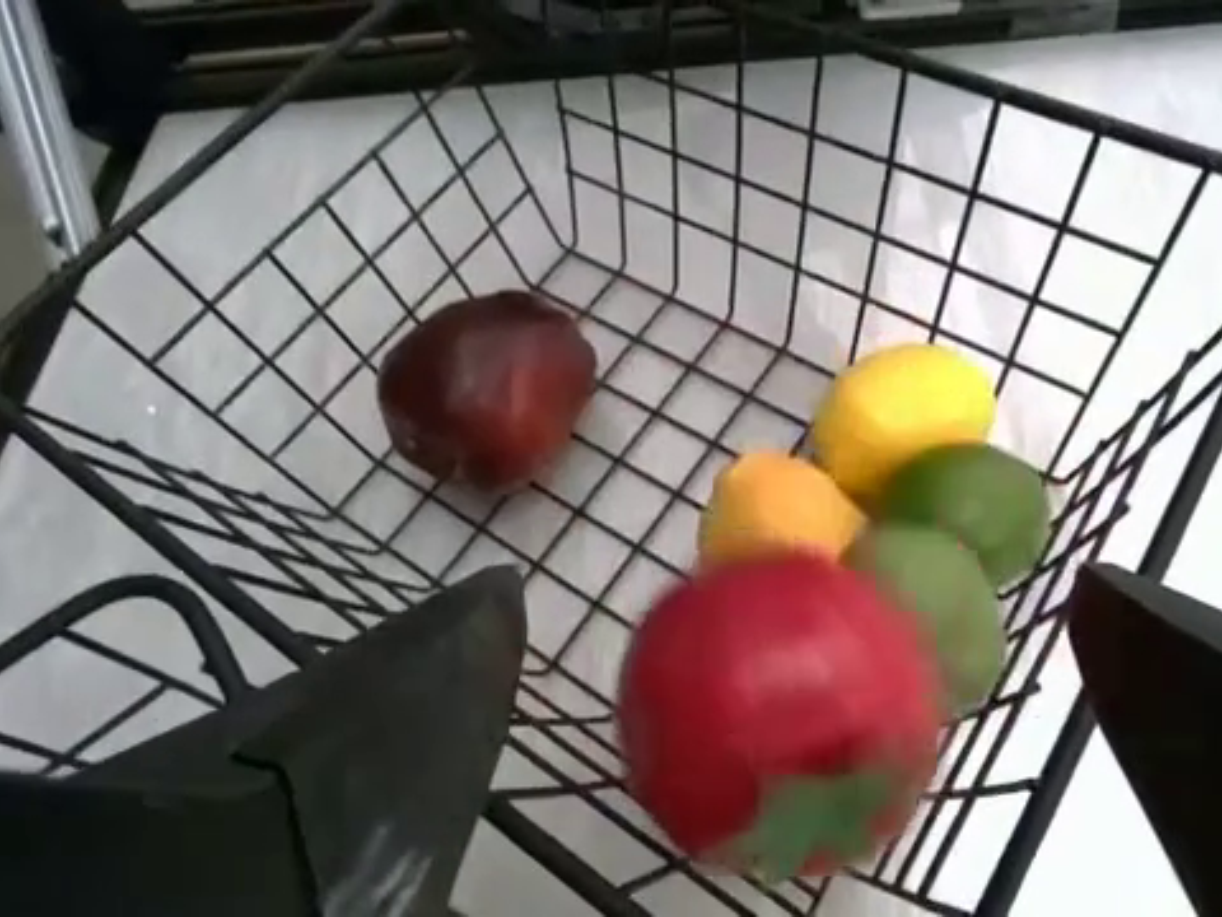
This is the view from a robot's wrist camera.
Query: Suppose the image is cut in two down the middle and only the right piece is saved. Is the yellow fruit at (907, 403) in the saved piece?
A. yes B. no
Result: A
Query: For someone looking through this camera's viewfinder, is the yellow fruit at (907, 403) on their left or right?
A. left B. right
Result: B
